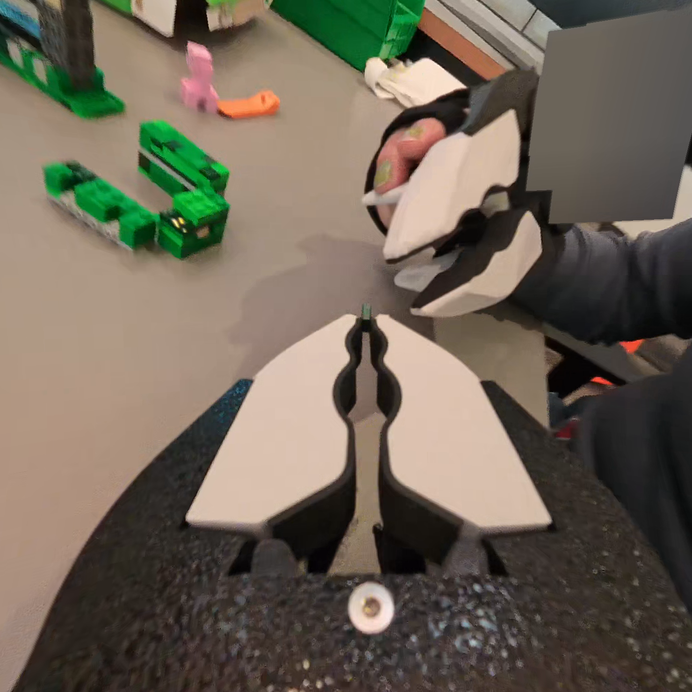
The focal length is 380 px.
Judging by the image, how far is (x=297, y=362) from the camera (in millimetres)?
103

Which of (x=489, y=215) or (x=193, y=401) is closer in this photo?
(x=193, y=401)

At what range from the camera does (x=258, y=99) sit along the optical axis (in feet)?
1.135

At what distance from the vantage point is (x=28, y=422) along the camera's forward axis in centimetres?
13.7

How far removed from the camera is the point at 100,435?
0.472ft

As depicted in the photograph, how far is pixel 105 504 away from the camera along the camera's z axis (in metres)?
0.132

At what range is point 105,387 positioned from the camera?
15.5 centimetres

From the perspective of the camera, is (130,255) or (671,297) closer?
(130,255)

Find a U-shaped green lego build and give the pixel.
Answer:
[140,226]

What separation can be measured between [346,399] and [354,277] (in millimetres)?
180

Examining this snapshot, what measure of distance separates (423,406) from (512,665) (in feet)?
0.163

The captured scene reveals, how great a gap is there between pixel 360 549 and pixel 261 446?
0.347 ft

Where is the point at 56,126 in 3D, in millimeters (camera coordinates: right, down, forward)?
(-167, -128, 228)

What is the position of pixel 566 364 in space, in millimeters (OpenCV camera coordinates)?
(326, 25, 537)

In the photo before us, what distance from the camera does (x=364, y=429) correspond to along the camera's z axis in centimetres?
19.5

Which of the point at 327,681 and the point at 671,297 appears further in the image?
the point at 671,297

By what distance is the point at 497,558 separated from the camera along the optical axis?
0.058 meters

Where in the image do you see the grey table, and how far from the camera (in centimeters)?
(39, 383), 14.6 centimeters

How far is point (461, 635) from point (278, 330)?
177 millimetres
